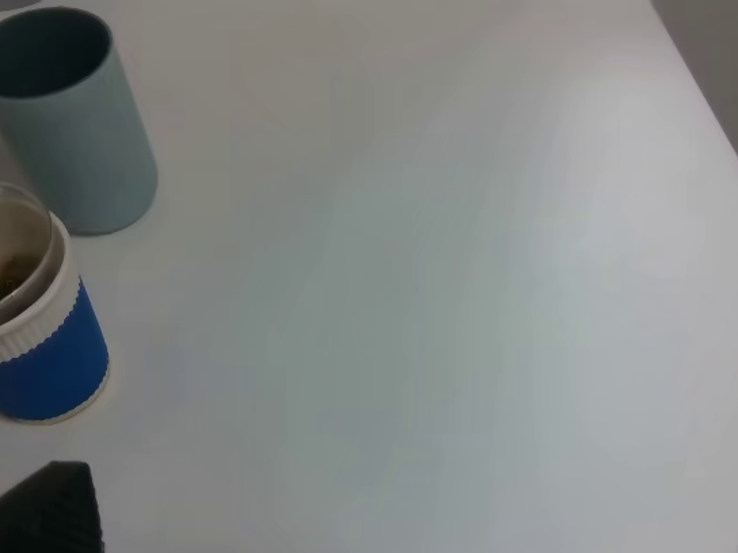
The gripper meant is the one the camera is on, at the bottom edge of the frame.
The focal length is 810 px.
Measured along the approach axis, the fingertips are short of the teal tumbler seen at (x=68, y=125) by 29.9 centimeters.
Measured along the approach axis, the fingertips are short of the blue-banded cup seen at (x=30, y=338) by 20.3 centimeters.
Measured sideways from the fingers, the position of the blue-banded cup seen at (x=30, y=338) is 15.0 centimeters left.
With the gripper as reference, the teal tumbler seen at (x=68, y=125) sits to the left.
